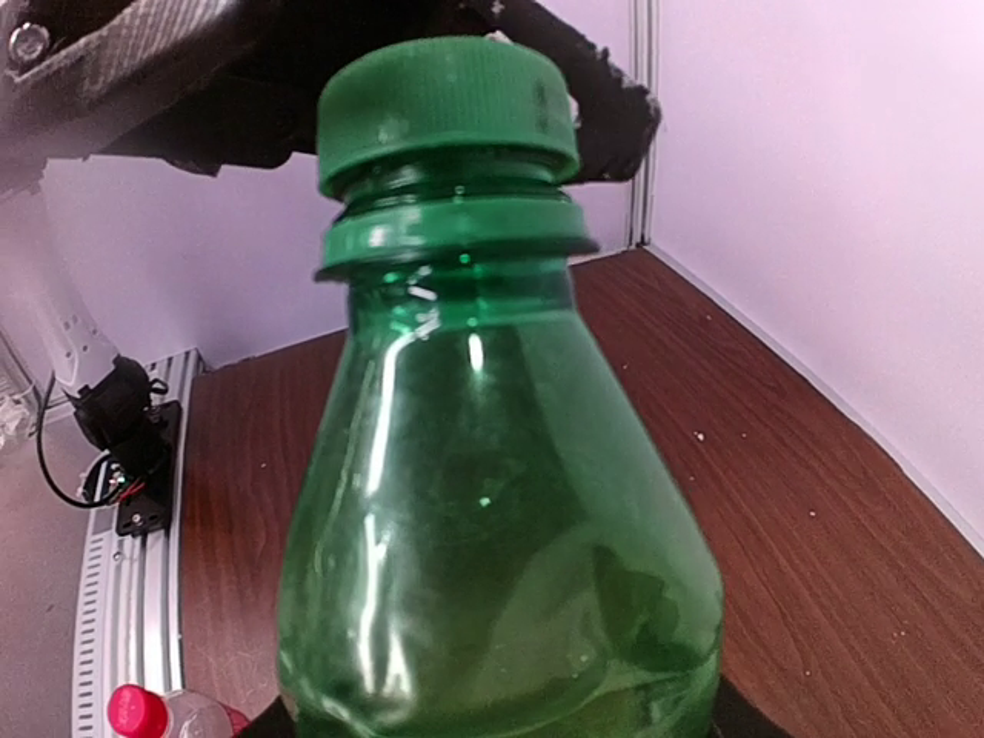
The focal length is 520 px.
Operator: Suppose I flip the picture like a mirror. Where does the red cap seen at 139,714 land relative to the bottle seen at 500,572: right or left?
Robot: right
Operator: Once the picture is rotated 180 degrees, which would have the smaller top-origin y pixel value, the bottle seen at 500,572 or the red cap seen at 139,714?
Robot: the red cap
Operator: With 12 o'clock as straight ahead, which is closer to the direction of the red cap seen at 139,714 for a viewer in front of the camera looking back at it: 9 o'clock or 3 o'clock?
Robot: 3 o'clock
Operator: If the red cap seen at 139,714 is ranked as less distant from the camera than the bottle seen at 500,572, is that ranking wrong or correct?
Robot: wrong
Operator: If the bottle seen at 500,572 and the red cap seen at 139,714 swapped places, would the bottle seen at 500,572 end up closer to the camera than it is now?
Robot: no
